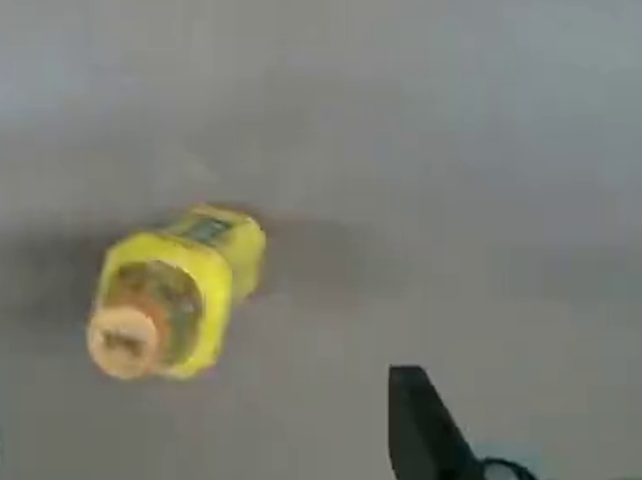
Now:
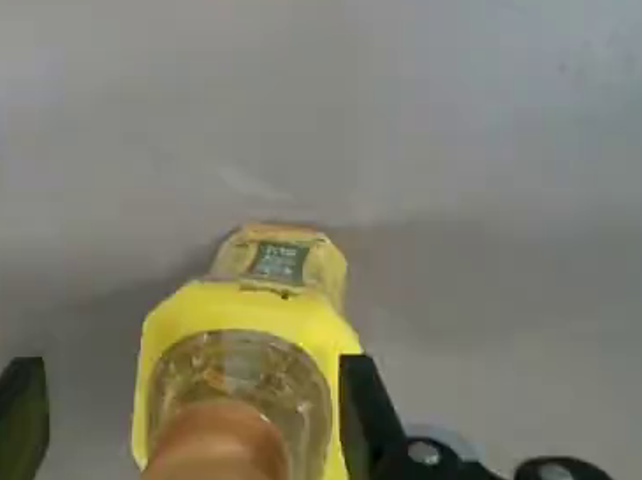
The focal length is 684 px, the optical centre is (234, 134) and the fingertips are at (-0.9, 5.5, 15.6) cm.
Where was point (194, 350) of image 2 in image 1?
[135, 269]
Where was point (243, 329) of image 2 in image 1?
[165, 263]
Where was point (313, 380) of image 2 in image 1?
[199, 297]
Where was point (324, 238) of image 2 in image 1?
[251, 221]
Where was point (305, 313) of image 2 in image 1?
[203, 261]
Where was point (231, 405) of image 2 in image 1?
[148, 299]
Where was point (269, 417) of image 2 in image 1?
[172, 309]
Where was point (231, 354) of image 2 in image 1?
[155, 274]
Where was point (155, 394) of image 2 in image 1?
[110, 286]
